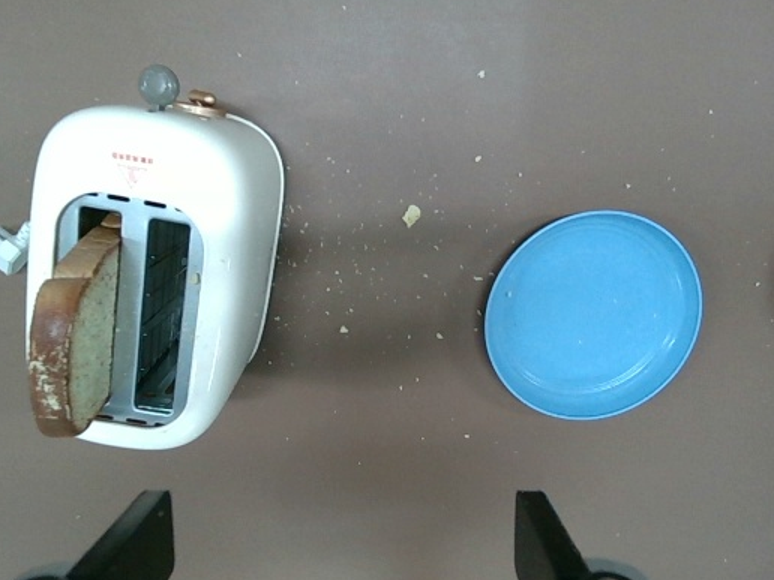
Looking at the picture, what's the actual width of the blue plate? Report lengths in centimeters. 19.9 cm.
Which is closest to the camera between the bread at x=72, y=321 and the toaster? The bread.
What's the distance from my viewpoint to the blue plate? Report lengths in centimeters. 54.1 cm.
